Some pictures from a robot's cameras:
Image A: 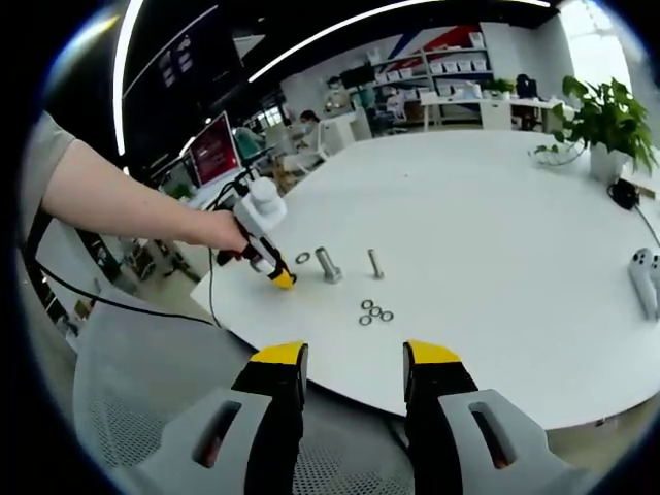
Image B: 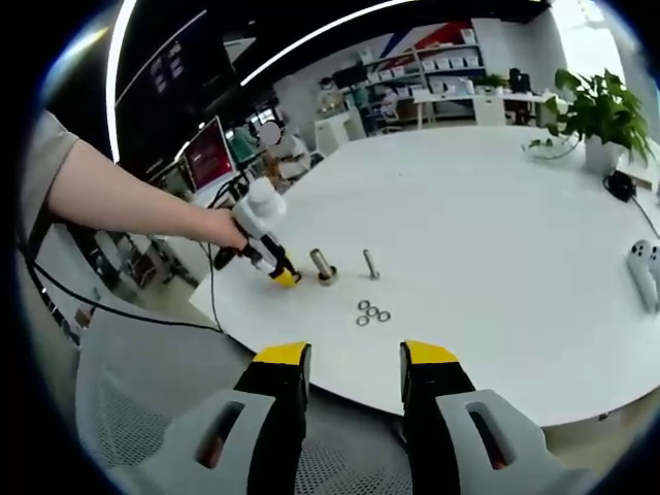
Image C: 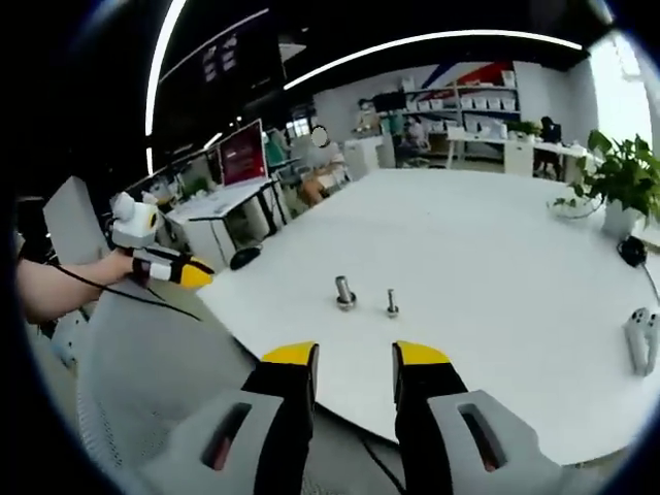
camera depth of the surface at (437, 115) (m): 4.240
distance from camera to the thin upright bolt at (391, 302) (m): 0.339
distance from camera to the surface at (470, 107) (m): 3.613
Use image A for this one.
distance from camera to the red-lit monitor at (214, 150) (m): 0.704
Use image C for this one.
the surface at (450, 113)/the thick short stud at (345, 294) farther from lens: surface at (450, 113)
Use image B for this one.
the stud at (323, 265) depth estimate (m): 0.366
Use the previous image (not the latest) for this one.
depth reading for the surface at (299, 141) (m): 2.163
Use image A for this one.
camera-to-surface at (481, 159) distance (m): 0.577
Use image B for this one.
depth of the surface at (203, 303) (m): 0.484
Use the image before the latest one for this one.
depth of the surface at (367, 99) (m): 3.455
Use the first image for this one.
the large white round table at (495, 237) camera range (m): 0.328
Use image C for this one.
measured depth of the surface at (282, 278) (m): 0.523
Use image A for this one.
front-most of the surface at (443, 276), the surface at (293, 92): surface at (443, 276)
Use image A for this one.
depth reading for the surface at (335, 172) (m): 0.878
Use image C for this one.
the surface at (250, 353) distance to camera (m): 0.347
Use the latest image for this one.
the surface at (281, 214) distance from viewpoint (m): 2.587
